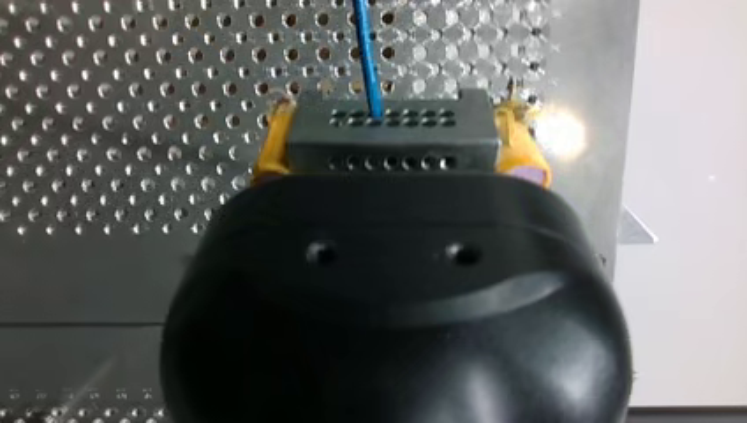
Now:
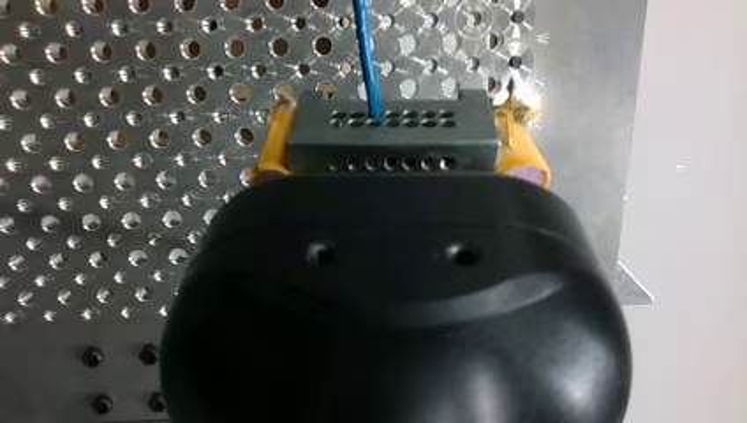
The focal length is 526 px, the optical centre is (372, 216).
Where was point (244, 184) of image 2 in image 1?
hidden
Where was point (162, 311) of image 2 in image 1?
hidden
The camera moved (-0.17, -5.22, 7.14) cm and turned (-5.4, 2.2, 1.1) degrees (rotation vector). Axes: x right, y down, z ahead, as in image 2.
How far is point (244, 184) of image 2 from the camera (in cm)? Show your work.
Same point in image 1: hidden, so can't triangulate
Depth ≈ 26.4 cm
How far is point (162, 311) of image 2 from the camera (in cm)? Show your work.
Same point in image 1: hidden, so can't triangulate
Depth ≈ 28.1 cm
